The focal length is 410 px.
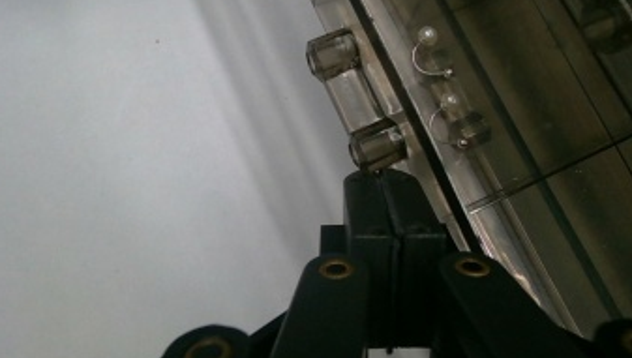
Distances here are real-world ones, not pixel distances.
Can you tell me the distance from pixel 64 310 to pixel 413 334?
0.387 feet

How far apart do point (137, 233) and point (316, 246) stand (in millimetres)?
61

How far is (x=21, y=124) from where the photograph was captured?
0.486ft

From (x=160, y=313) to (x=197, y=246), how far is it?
0.025 meters

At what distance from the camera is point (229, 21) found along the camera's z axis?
0.158 m

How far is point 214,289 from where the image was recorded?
0.140 metres

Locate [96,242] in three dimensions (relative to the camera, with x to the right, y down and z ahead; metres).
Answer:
(-0.073, 0.021, 0.142)

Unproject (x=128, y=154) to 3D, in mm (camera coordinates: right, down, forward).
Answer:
(-66, -9, 148)

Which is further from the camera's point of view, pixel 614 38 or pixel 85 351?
pixel 85 351

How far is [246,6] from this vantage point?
0.160 metres

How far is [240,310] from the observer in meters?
0.139

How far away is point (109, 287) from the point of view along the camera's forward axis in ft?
0.458

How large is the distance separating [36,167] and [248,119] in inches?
2.90

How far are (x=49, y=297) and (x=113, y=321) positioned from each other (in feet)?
0.073

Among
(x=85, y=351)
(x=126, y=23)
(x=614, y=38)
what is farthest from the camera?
(x=126, y=23)

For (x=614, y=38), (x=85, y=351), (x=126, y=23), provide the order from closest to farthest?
(x=614, y=38) → (x=85, y=351) → (x=126, y=23)

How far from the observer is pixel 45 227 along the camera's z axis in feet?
0.467

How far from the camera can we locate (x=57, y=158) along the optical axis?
0.147 metres

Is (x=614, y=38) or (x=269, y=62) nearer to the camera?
(x=614, y=38)

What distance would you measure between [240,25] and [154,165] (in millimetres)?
62

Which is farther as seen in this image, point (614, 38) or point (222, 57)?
point (222, 57)

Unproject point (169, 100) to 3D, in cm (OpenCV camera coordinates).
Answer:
(-5.3, -2.9, 15.2)

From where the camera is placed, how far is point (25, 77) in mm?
151
